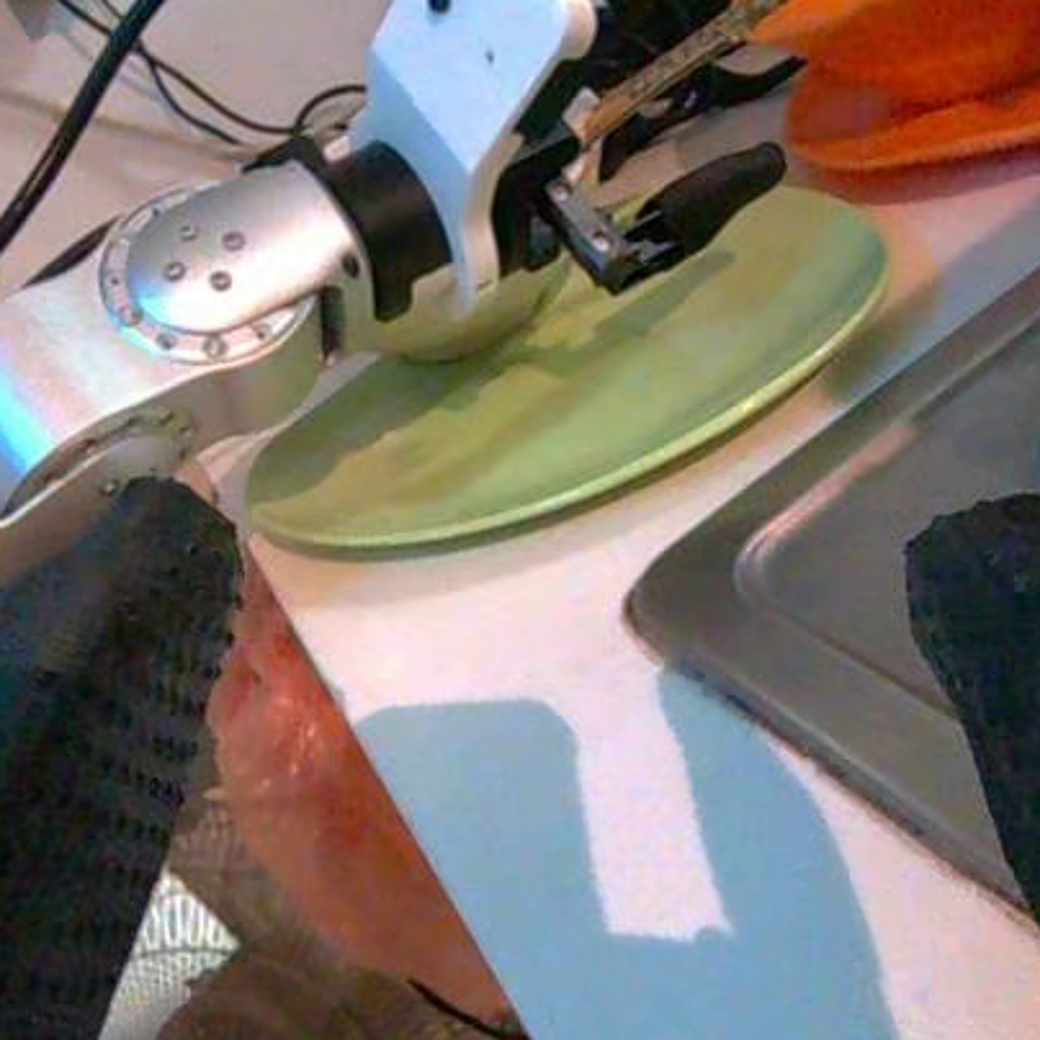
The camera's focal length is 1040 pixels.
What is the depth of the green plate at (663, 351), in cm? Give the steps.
Real size ≈ 21.7 cm
Edge pixels: (260, 532), (885, 253)
Size in pixels = √((885 - 260)² + (532 - 253)²) = 684 px
Distance = focal length × real size / size in pixels = 1040 × 21.7 / 684 = 33.0 cm
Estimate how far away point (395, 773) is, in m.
0.241
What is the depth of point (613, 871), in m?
0.186
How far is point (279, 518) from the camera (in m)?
0.351
